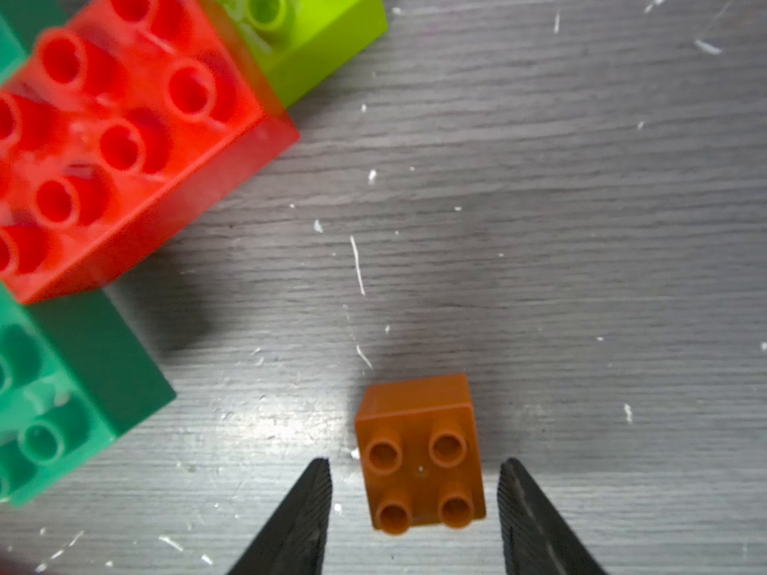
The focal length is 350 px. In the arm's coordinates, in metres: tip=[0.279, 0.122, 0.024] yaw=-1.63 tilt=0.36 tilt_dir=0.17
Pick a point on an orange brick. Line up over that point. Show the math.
Orange brick: at (420, 456)
Spot straight below the gripper: (422, 474)
Gap right in the image ~ -0.001 m
Gap up in the image ~ 0.010 m
Image right, in the arm's axes = (cos(yaw), sin(yaw)) = (cos(-1.63), sin(-1.63)) = (-0.059, -0.998)
Image up, in the arm's axes = (-sin(yaw), cos(yaw)) = (0.998, -0.059)
Move = gap right * image right + gap up * image up = -0.001 * (-0.059, -0.998) + 0.010 * (0.998, -0.059) = (0.010, 0.000) m
Target = tip + move = (0.279, 0.122) + (0.010, 0.000) = (0.289, 0.122) m
Length of the move = sqrt(0.010**2 + 0.000**2) = 0.010 m
Lined up to begin with (within 0.02 m)? 0.010 < 0.02, so yes
